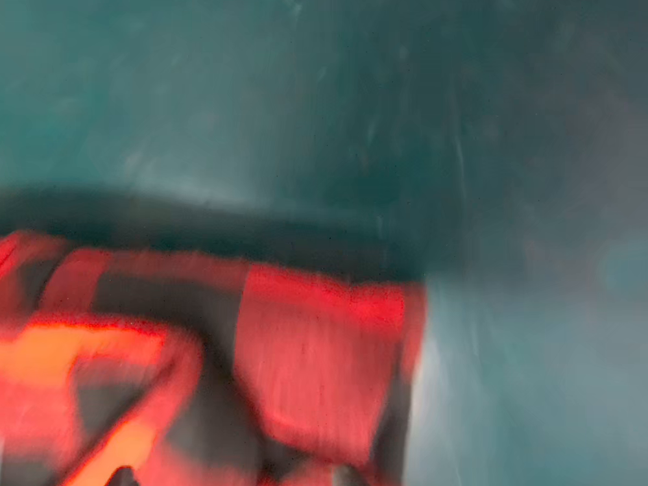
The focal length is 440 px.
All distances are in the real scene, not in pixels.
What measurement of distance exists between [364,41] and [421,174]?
0.033 meters

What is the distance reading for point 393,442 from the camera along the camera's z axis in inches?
5.06

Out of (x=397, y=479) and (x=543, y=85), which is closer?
(x=543, y=85)

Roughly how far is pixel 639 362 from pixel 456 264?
5.0 cm

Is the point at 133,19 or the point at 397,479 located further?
the point at 397,479

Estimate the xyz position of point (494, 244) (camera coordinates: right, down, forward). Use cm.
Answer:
(4.0, 0.0, 12.3)

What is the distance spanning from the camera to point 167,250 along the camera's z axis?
0.127 meters

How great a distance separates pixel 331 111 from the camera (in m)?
0.113

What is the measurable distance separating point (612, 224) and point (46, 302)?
0.145m

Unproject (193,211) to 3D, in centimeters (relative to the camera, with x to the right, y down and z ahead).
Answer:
(-3.8, -0.9, 12.3)

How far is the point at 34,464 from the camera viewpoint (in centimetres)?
11.5

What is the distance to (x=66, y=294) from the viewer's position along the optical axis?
111 millimetres

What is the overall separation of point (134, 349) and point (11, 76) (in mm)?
84

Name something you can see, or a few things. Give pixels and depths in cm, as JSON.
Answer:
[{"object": "blurred shirt", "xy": [62, 370], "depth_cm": 10.7}]

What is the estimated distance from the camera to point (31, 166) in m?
0.120

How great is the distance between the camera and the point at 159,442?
0.369ft

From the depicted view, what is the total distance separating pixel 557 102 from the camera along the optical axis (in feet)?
0.368
